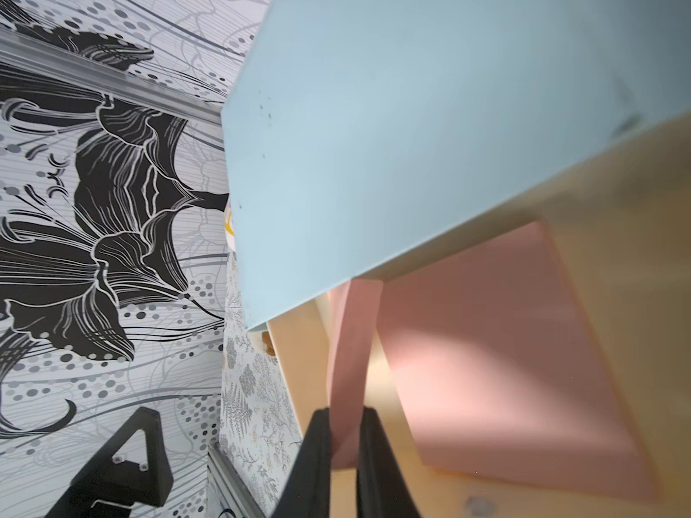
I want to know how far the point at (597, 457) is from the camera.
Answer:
8.3 centimeters
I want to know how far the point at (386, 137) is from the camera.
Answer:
7.9 centimeters
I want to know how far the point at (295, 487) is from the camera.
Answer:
6.3 centimeters
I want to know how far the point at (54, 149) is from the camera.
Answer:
50.8 centimeters
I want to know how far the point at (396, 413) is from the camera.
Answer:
14.8 centimeters
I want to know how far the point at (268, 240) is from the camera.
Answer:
13.1 centimeters
